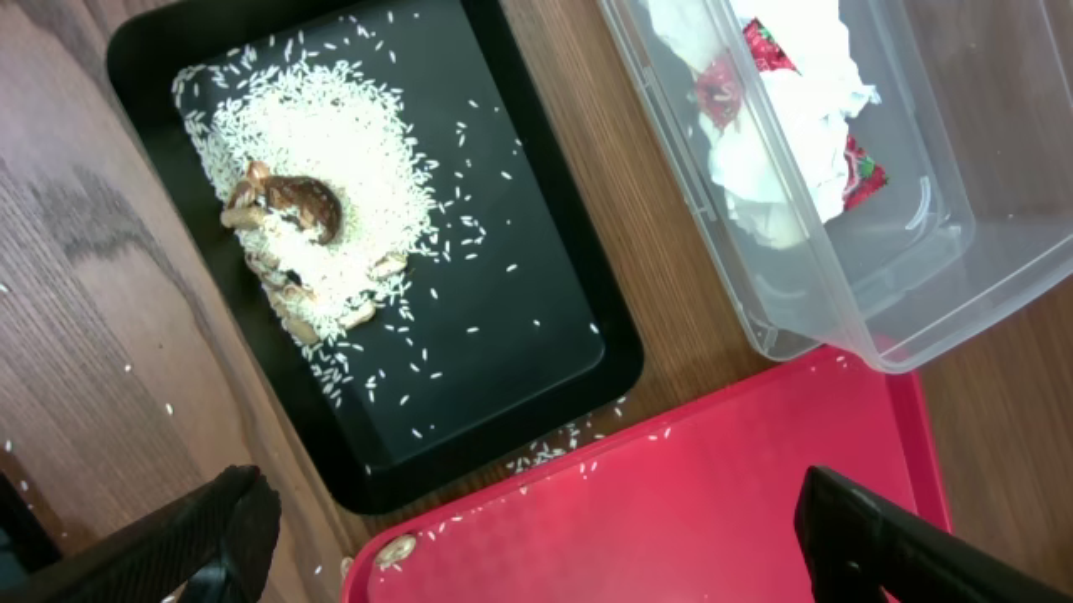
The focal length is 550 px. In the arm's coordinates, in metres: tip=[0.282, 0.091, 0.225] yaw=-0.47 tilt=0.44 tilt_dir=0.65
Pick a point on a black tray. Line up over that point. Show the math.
Black tray: at (530, 376)
Where the gripper would land: (455, 332)
Offset right in the picture ≈ 0.046 m
Offset up in the picture ≈ -0.028 m
Picture right, in the arm's axes = (cos(yaw), sin(yaw)) = (cos(-0.47), sin(-0.47)) = (0.892, -0.453)
Picture up, in the arm's axes = (-sin(yaw), cos(yaw)) = (0.453, 0.892)
Move = offset right × picture right + offset up × picture up = 0.046 × (0.892, -0.453) + (-0.028) × (0.453, 0.892) = (0.028, -0.046) m
New position = tip + move = (0.282, 0.091) + (0.028, -0.046) = (0.310, 0.045) m
Distance to move = √(0.028² + (-0.046)²) = 0.054 m
Lined up already (within 0.02 m)? 0.054 ≥ 0.02, so no
